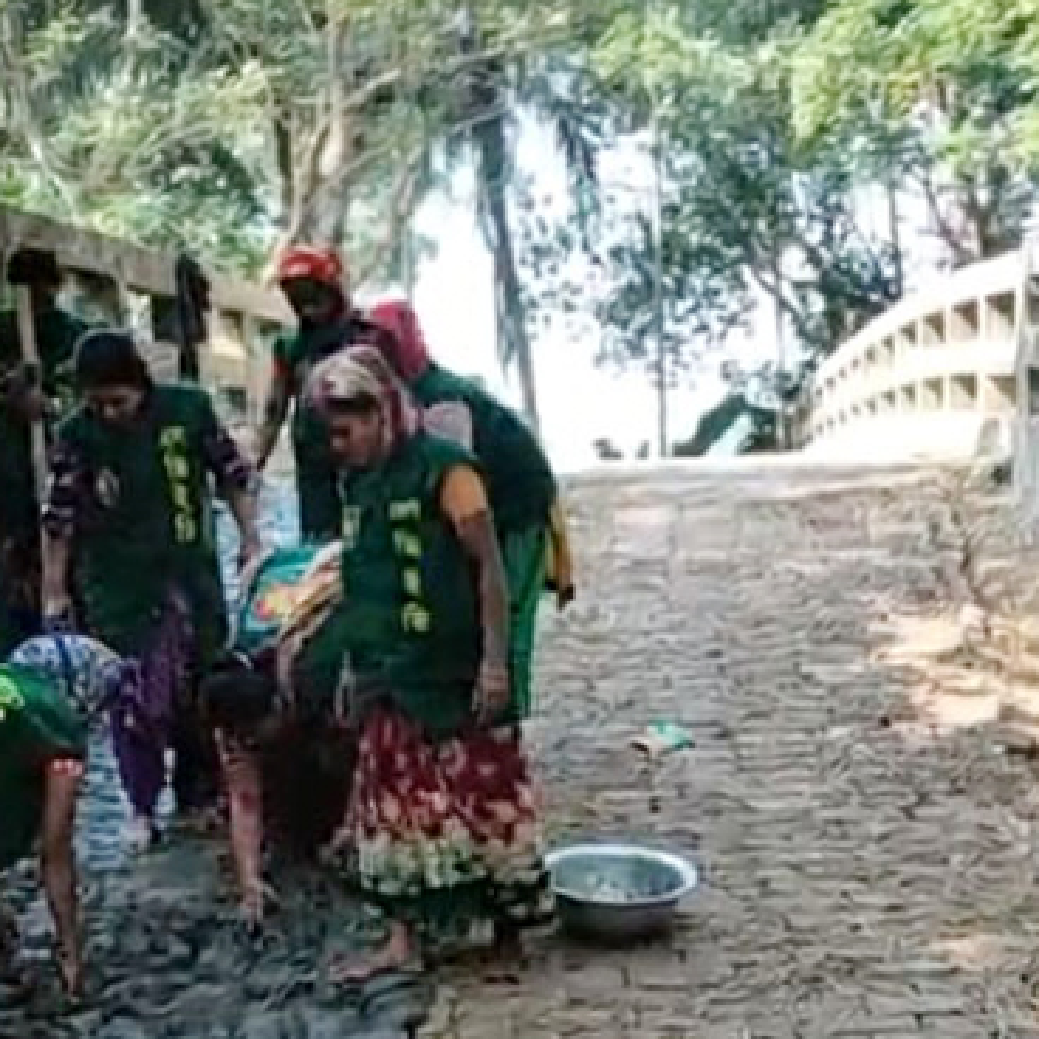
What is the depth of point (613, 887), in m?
4.982
